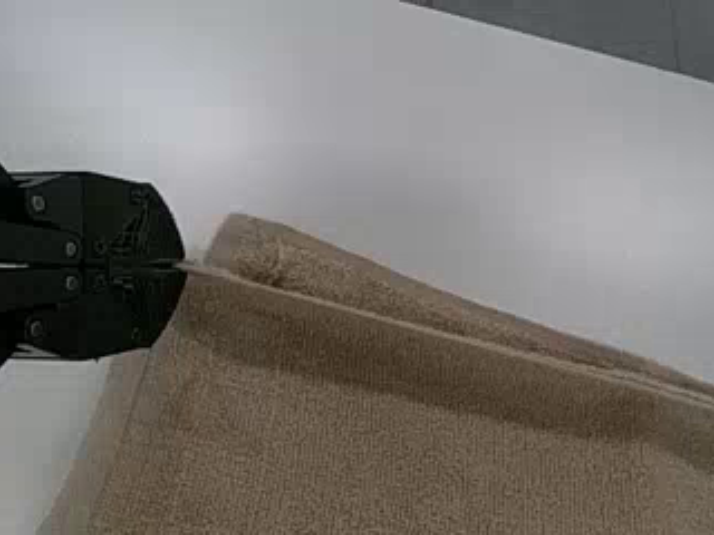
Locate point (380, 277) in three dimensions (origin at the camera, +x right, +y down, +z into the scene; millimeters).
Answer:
(12, 5, 243)

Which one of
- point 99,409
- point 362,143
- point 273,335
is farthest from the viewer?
point 362,143

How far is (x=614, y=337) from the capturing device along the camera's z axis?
25.0 cm

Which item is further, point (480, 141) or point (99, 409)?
point (480, 141)

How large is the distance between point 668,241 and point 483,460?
16.7 cm

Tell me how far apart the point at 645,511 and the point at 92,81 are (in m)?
0.362

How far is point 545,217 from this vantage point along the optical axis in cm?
27.3

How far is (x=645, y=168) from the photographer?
0.977ft

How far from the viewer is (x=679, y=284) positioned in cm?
26.9

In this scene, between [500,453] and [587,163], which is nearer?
[500,453]

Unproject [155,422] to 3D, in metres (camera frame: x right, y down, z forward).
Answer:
(-0.086, 0.066, 0.202)

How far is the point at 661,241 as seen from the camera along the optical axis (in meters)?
0.279

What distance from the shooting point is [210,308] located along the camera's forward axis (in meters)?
0.226

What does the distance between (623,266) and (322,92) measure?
0.647 ft

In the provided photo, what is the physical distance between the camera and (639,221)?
0.282 meters

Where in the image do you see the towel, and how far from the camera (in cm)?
(409, 444), 22.6 cm

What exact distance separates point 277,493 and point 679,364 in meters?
0.210

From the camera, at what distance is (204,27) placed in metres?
0.291
